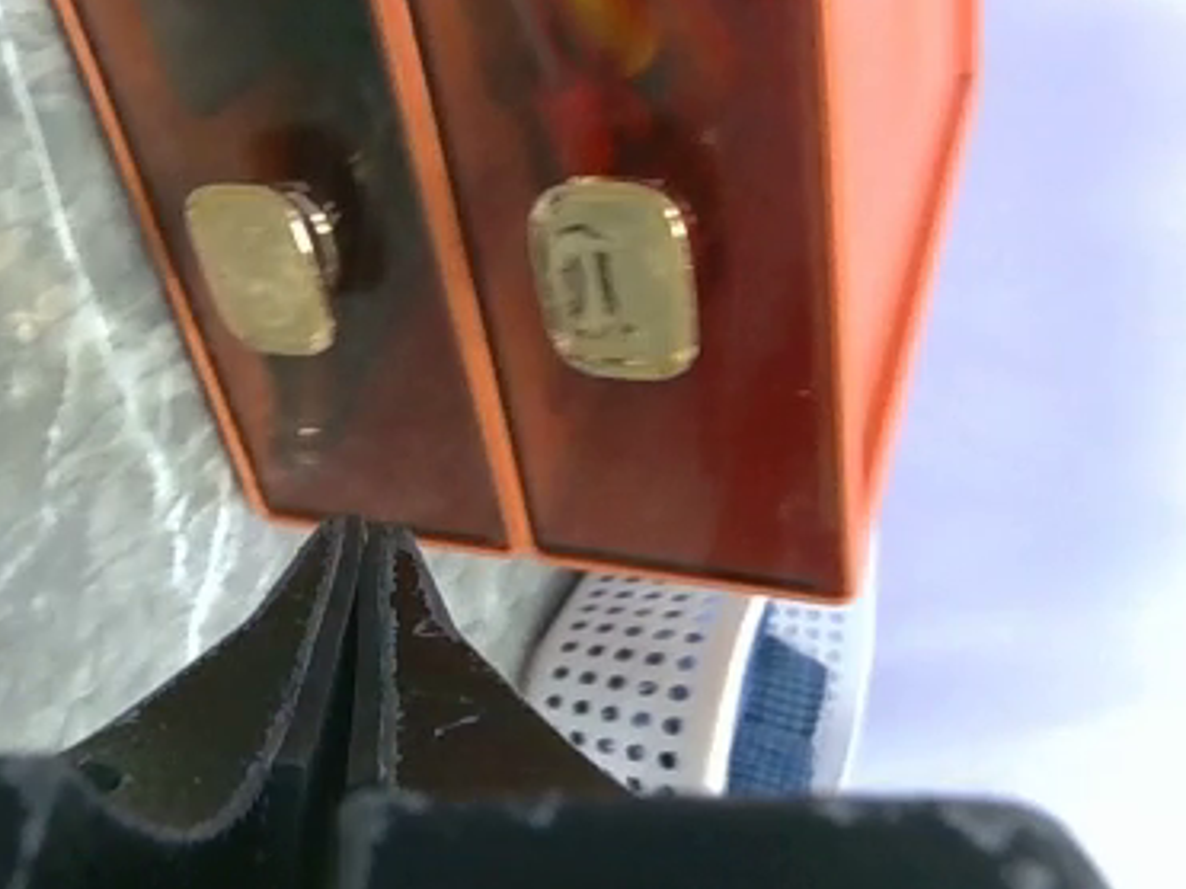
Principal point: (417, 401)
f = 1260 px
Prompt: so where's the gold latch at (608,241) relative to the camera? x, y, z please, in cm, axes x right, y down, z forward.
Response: (3.2, -2.7, 20.8)

